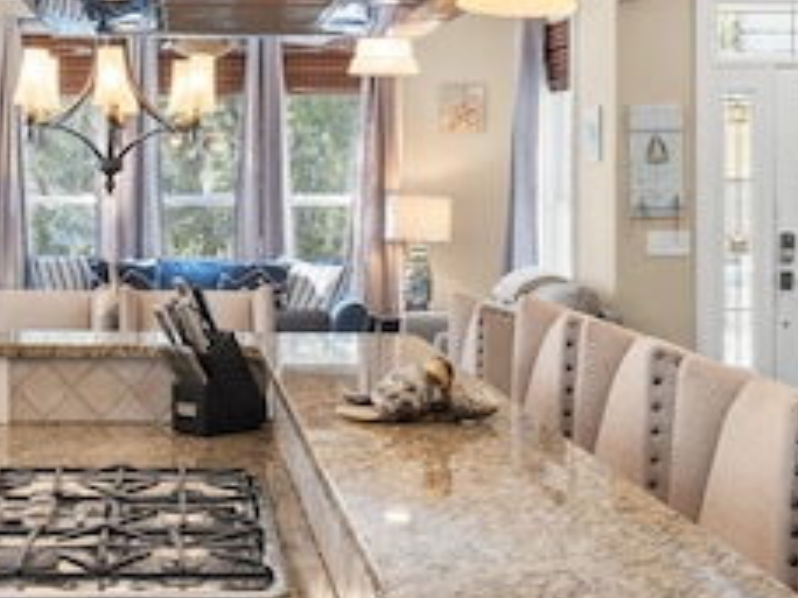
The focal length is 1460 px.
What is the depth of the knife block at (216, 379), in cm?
311.5
